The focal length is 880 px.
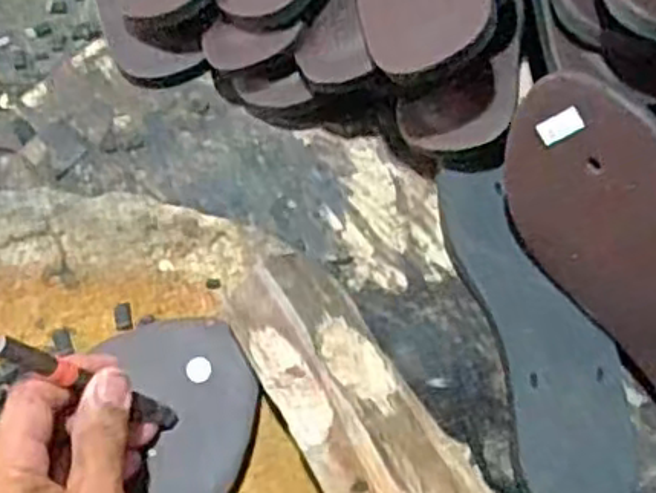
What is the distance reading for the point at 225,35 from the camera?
1.821 feet

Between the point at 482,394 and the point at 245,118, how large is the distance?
0.756 ft

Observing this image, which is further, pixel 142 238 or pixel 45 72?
pixel 45 72

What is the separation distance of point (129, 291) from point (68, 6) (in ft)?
0.841

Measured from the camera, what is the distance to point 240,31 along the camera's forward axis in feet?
1.806

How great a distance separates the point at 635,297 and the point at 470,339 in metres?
0.095

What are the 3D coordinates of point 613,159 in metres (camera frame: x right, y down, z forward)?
(0.153, -0.046, 0.479)

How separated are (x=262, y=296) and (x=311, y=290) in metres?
0.026

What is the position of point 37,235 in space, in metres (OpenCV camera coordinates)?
(-0.155, -0.006, 0.464)

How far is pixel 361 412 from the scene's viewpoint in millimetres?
385

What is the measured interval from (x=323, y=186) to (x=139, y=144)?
12.2cm

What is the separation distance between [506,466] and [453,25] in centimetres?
25.2

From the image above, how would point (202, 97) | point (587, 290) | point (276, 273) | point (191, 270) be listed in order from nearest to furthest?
point (276, 273) < point (191, 270) < point (587, 290) < point (202, 97)

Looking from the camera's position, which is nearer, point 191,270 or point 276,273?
point 276,273

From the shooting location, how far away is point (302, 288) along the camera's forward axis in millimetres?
415

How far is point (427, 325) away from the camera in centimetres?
53.3

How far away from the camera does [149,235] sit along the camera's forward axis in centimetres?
46.9

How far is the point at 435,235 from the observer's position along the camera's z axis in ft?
1.819

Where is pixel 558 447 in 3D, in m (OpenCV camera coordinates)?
(0.129, 0.113, 0.502)

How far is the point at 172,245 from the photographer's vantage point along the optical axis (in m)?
0.469

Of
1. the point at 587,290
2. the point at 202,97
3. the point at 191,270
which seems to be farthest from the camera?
the point at 202,97

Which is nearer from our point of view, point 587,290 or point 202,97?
point 587,290

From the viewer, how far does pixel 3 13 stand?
60.9cm
